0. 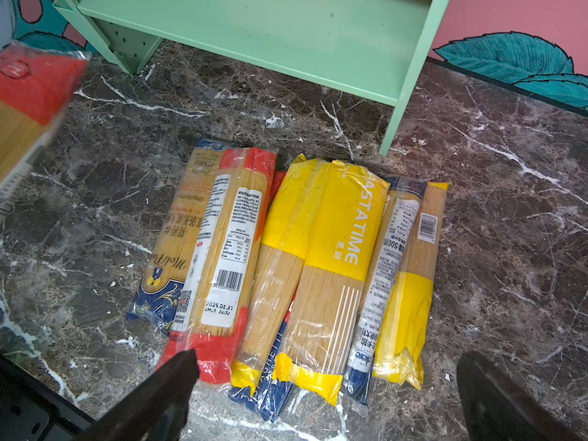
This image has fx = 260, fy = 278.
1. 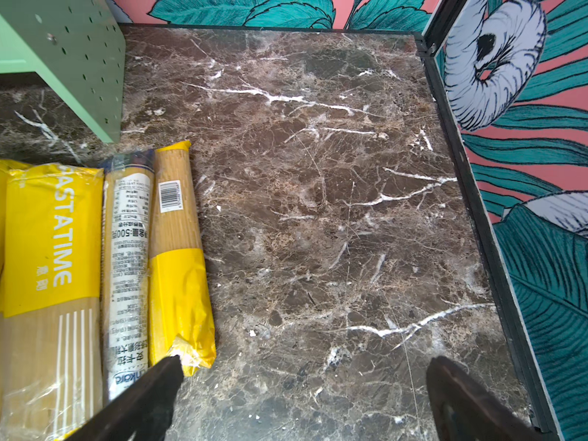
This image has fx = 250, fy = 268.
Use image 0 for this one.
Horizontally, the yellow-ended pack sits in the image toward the right.
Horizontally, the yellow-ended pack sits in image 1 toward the left.
